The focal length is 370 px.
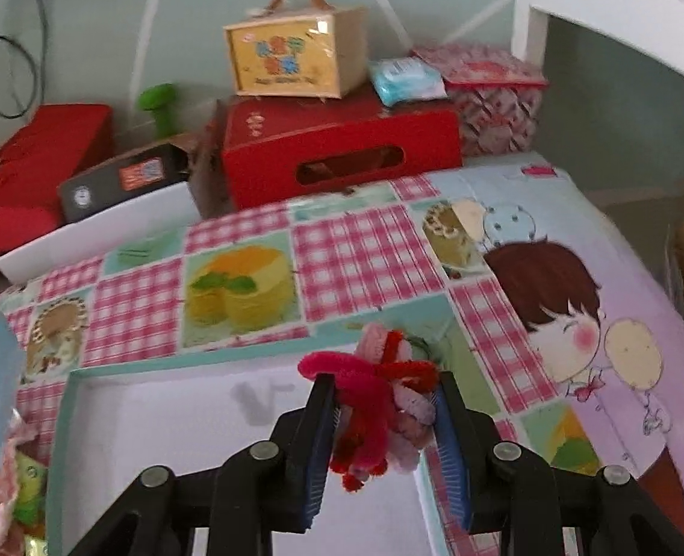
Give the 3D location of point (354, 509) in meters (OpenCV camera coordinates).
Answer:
(0.005, 0.145, 0.201)

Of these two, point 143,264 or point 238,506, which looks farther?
point 143,264

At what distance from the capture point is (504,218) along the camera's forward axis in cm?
35.1

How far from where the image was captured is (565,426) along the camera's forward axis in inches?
8.26

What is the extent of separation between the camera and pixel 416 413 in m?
0.098

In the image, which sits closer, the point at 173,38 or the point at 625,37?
the point at 625,37

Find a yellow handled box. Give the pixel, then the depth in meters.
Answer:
(293, 52), 0.466 meters

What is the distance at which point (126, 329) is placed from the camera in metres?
0.323

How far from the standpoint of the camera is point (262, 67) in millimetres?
505

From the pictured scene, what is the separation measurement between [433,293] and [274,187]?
272mm

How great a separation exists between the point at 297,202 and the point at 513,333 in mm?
269

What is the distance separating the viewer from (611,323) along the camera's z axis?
0.250 meters

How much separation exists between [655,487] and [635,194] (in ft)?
3.820

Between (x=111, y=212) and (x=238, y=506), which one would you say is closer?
(x=238, y=506)

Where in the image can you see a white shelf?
(675, 34)

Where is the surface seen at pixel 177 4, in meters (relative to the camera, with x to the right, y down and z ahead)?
(-0.305, -0.478, 0.475)

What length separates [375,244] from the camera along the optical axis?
0.353 meters

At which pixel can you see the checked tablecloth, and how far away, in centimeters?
[362,251], 35.0 centimeters

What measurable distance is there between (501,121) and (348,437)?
1.960 ft

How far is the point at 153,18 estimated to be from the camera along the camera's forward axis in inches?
18.96
